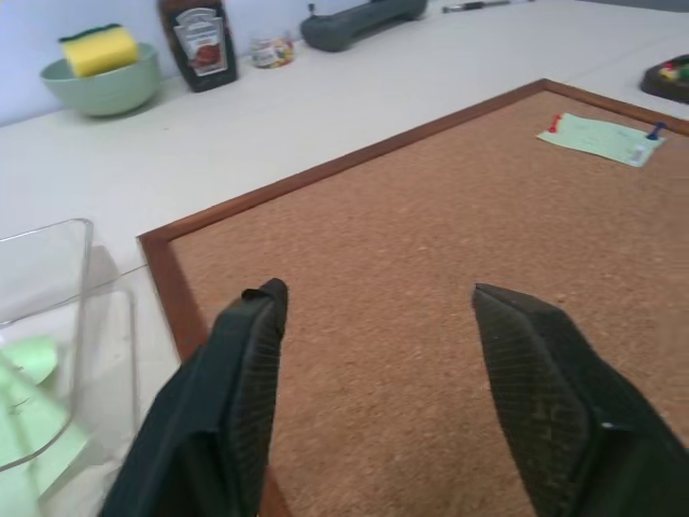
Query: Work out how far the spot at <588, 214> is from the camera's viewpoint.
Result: Around 11.2 in.
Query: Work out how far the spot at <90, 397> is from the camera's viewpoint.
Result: Around 8.9 in.
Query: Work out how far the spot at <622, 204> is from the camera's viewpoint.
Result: Around 11.4 in.
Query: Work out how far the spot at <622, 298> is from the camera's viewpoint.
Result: Around 9.1 in.
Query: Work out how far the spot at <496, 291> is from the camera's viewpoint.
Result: Around 3.8 in.
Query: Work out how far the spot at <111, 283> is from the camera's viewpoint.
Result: Around 11.8 in.
